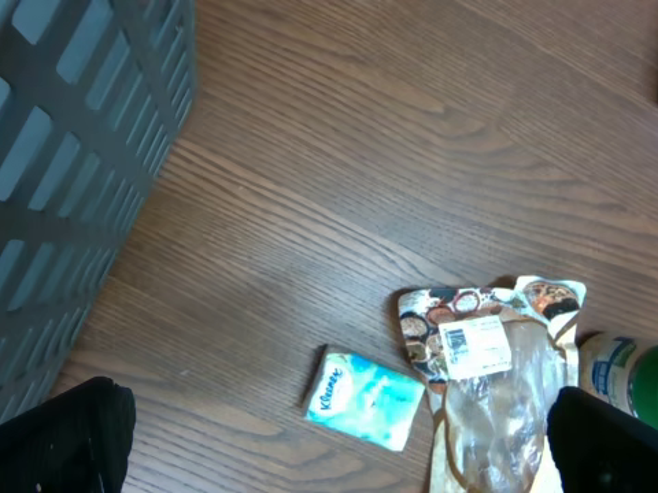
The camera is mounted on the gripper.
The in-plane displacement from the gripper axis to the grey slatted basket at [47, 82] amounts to 3.0 inches left and 2.4 inches up.
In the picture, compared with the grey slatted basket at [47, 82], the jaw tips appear lower.
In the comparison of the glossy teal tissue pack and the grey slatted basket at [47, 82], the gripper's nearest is the grey slatted basket.
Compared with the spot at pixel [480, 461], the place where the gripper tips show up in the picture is higher.
